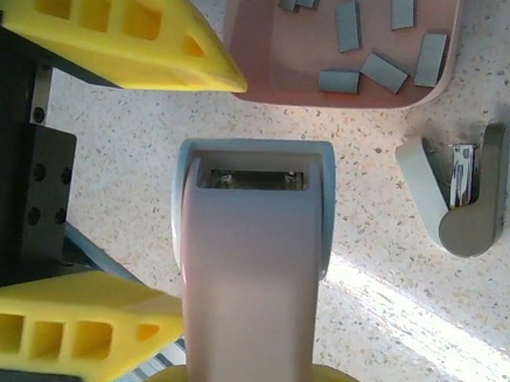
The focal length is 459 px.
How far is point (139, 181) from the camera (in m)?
0.394
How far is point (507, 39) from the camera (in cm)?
22.6
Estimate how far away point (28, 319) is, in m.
0.121
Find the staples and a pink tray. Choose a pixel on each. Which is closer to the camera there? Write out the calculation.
Staples: at (349, 26), depth ≈ 26.5 cm
Pink tray: at (262, 56), depth ≈ 29.7 cm
Comparison: 26.5 < 29.7
Closer: staples
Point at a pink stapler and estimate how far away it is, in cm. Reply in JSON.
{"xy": [251, 291], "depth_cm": 7.1}
